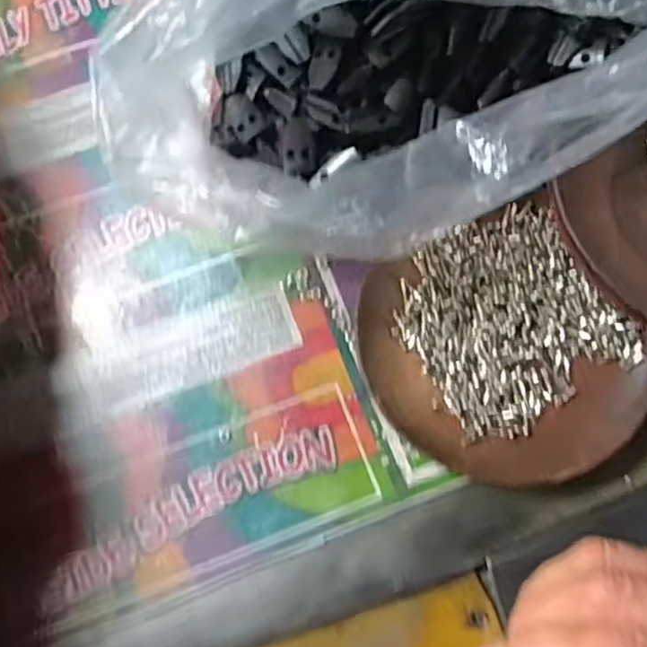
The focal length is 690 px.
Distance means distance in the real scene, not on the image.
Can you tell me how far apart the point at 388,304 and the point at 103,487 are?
131 mm

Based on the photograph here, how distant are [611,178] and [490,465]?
0.399 ft

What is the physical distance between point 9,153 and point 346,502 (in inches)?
8.13

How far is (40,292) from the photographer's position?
11.46 inches

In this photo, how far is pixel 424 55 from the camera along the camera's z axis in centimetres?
28.5

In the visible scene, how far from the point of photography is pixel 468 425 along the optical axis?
256 millimetres

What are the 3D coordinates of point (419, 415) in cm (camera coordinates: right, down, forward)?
(3.7, 3.6, 25.7)

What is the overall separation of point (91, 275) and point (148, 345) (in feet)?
0.129

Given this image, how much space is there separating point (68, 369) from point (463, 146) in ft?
0.582

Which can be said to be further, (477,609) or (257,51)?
(257,51)

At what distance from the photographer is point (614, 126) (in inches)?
9.61

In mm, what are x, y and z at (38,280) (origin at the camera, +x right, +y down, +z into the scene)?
(-116, -17, 292)

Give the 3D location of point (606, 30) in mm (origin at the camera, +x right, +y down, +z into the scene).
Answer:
(117, -119, 280)

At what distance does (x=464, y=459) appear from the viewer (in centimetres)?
25.1

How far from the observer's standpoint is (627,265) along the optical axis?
24.9cm

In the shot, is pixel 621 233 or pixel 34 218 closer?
pixel 621 233

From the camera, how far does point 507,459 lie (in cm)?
25.1

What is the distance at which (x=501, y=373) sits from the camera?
0.864ft

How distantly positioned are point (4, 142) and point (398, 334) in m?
0.190

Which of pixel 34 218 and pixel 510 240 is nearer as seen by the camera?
pixel 510 240

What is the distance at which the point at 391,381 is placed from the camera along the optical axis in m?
0.261
